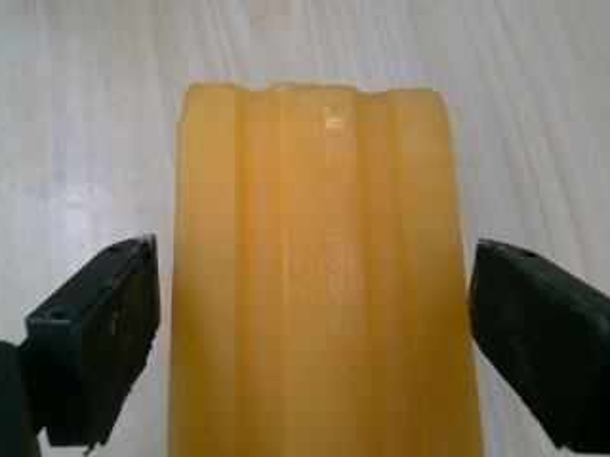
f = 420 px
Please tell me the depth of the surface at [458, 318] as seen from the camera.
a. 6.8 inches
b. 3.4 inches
b
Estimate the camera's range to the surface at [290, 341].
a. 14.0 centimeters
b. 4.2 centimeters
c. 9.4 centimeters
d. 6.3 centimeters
c
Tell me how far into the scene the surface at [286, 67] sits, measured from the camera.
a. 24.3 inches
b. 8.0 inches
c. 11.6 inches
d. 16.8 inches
b
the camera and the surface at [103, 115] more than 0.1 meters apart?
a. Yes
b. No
a
